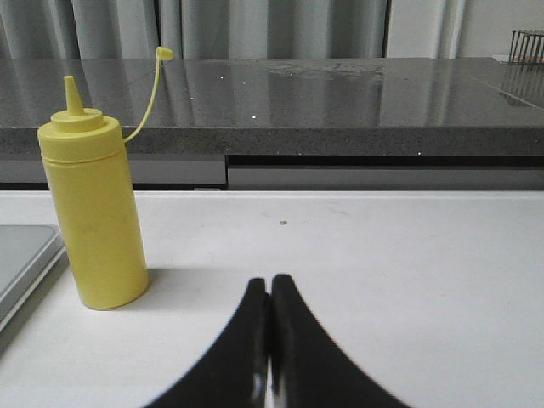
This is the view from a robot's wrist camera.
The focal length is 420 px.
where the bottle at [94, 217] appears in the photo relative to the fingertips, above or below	above
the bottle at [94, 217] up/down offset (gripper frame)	0.064m down
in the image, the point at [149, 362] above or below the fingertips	below
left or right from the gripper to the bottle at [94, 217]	left
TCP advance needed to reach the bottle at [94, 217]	0.208m
